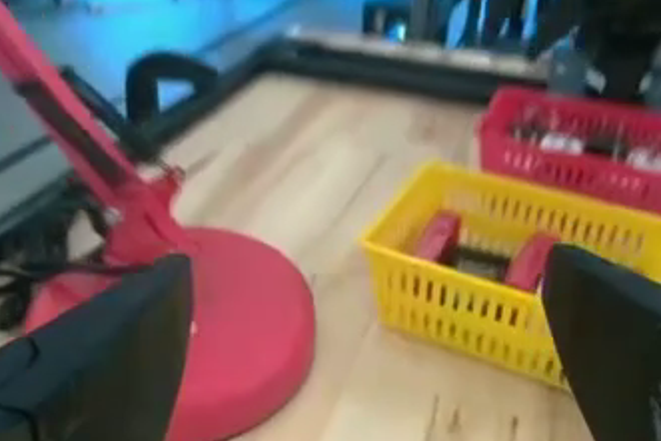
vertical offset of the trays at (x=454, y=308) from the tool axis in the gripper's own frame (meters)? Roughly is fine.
down: 0.12 meters

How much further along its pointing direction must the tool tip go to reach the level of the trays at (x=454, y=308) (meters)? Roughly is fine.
0.18 meters

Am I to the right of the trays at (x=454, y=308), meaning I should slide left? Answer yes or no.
no

